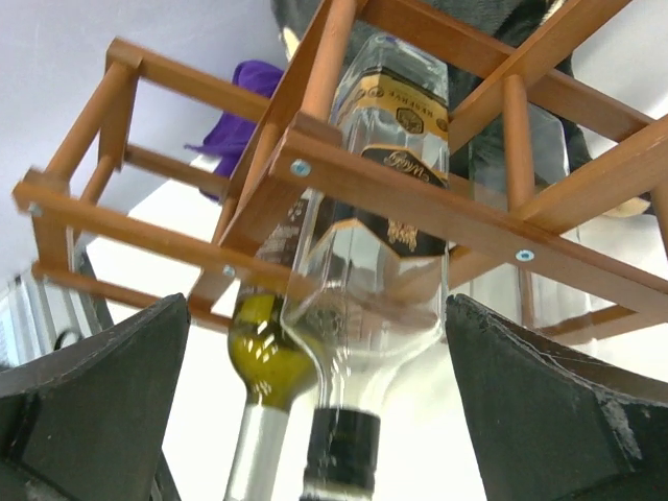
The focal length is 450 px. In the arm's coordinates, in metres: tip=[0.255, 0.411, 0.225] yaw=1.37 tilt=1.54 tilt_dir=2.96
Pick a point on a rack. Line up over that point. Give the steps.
Rack: at (665, 145)
Going straight down, the gripper lands at: (361, 365)
Error right in the image ≈ 0.118 m
Error up in the image ≈ 0.038 m
Image right, in the arm's axes = (cos(yaw), sin(yaw)) = (cos(1.37), sin(1.37)) = (0.199, 0.980)
Image up, in the arm's axes = (-sin(yaw), cos(yaw)) = (-0.980, 0.199)
Move = error right * image right + error up * image up = 0.118 * (0.199, 0.980) + 0.038 * (-0.980, 0.199) = (-0.014, 0.123) m
Target = tip + move = (0.255, 0.411) + (-0.014, 0.123) = (0.241, 0.534) m
Distance to move = sqrt((-0.014)^2 + 0.123^2) = 0.124 m
Lined up already (within 0.02 m)? 0.124 >= 0.02, so no
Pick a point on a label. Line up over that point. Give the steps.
Label: at (385, 91)
Going straight down, the gripper lands at: (361, 365)
Error right in the image ≈ 0.029 m
Error up in the image ≈ 0.149 m
Image right, in the arm's axes = (cos(yaw), sin(yaw)) = (cos(1.37), sin(1.37)) = (0.199, 0.980)
Image up, in the arm's axes = (-sin(yaw), cos(yaw)) = (-0.980, 0.199)
Move = error right * image right + error up * image up = 0.029 * (0.199, 0.980) + 0.149 * (-0.980, 0.199) = (-0.140, 0.058) m
Target = tip + move = (0.255, 0.411) + (-0.140, 0.058) = (0.115, 0.469) m
Distance to move = sqrt((-0.140)^2 + 0.058^2) = 0.152 m
Lined up already (within 0.02 m)? 0.152 >= 0.02, so no
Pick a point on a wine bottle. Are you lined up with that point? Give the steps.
Wine bottle: at (271, 362)
Going straight down, the gripper lands at: (361, 365)
Error right in the image ≈ -0.075 m
Error up in the image ≈ 0.038 m
Image right, in the arm's axes = (cos(yaw), sin(yaw)) = (cos(1.37), sin(1.37)) = (0.199, 0.980)
Image up, in the arm's axes = (-sin(yaw), cos(yaw)) = (-0.980, 0.199)
Move = error right * image right + error up * image up = -0.075 * (0.199, 0.980) + 0.038 * (-0.980, 0.199) = (-0.052, -0.066) m
Target = tip + move = (0.255, 0.411) + (-0.052, -0.066) = (0.203, 0.345) m
Distance to move = sqrt((-0.052)^2 + (-0.066)^2) = 0.084 m
Lined up (within 0.02 m)? 0.084 >= 0.02, so no
